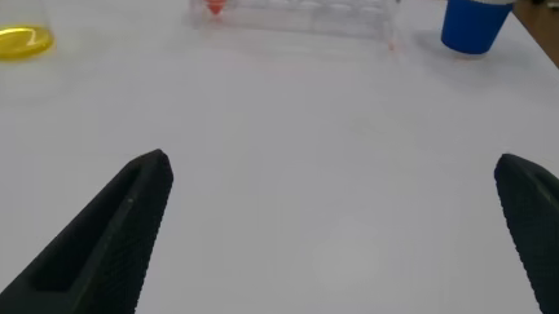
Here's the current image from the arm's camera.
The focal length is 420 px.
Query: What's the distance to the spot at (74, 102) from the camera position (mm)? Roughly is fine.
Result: 385
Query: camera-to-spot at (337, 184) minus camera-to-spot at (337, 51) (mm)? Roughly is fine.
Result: -166
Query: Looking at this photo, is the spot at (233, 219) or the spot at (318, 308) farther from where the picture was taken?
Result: spot at (233, 219)
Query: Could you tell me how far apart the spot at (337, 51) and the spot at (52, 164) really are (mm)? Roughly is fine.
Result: 314
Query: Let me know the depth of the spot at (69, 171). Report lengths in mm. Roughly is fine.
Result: 318
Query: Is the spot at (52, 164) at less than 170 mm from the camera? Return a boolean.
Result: False
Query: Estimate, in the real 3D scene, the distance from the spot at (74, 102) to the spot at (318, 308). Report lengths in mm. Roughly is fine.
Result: 285
